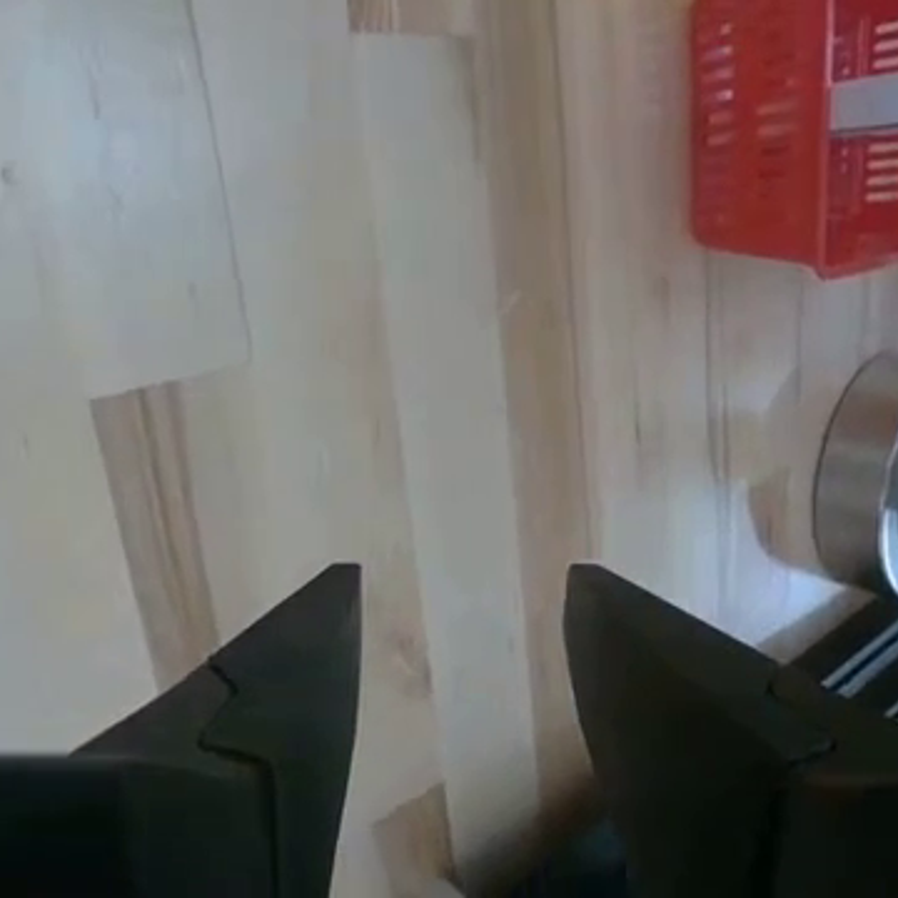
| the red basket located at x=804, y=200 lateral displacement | Right 124 mm. |
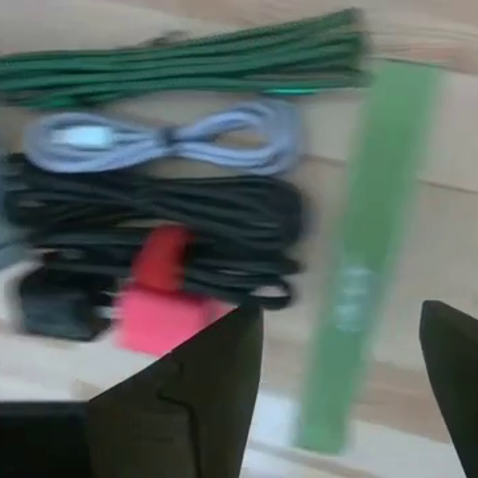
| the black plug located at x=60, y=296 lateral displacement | Left 124 mm. |
